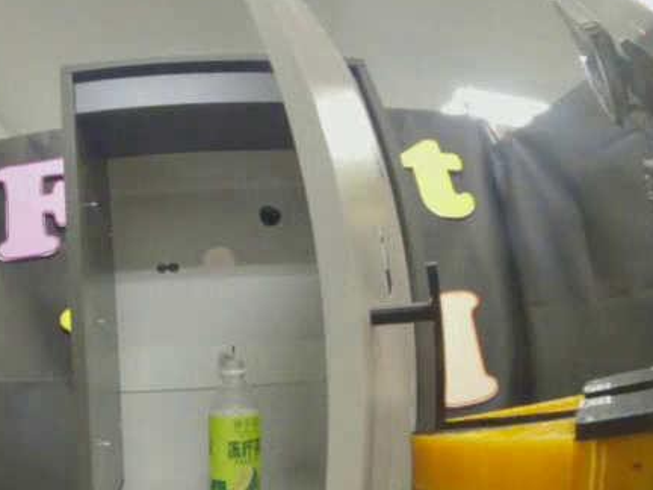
Checking: how far is the spot at pixel (88, 147) from the spot at pixel (133, 330)?
[A] 174 millimeters
[B] 366 millimeters
B

For this image, is the spot at pixel (133, 330) less than 440 millimeters away from the camera?
[A] Yes
[B] No
B

i need the depth for the spot at pixel (487, 356)
[A] 1078 millimeters
[B] 1737 millimeters
[C] 669 millimeters
A

Which object lies further away from the lens, the spot at pixel (423, 94) or the spot at pixel (262, 170)?
[A] the spot at pixel (423, 94)
[B] the spot at pixel (262, 170)
A

What's the camera depth reading for the spot at pixel (100, 41)?
[A] 2335 millimeters
[B] 3576 millimeters
[C] 5477 millimeters
A

